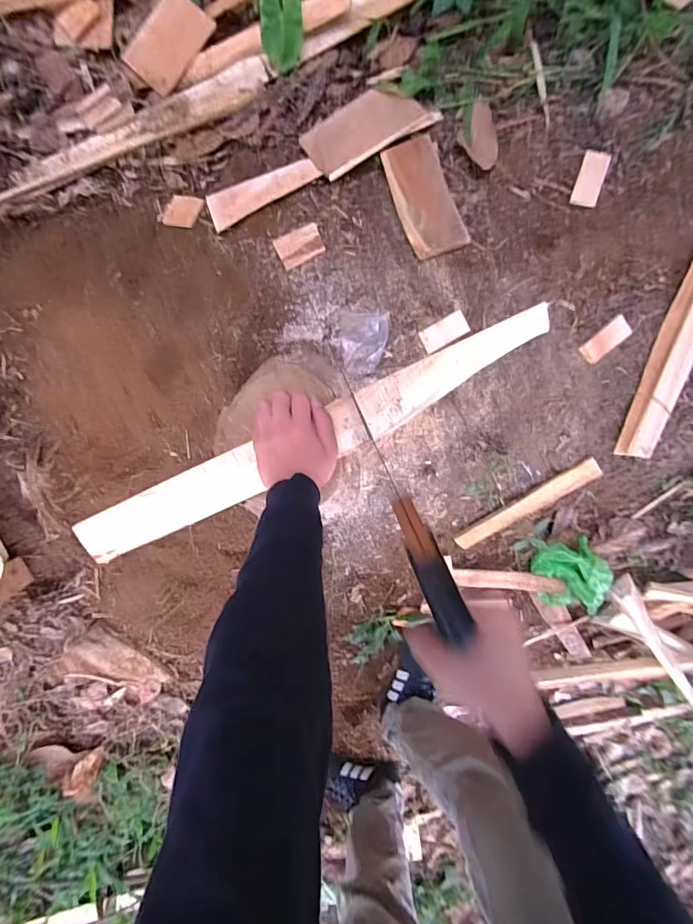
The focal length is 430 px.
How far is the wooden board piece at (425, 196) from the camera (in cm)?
66.7
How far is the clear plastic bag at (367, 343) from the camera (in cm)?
65.5
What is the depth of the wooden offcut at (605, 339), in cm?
67.0
